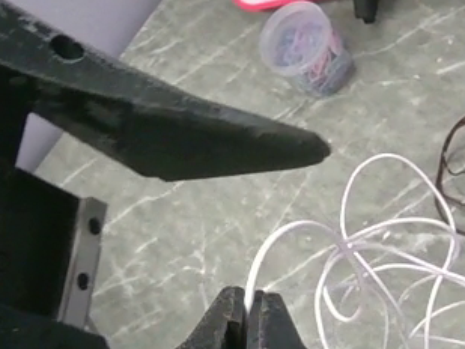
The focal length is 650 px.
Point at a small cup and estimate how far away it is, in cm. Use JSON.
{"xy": [306, 53], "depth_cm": 50.5}
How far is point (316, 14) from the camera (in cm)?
50.0
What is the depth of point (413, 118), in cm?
49.7
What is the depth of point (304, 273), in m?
0.513
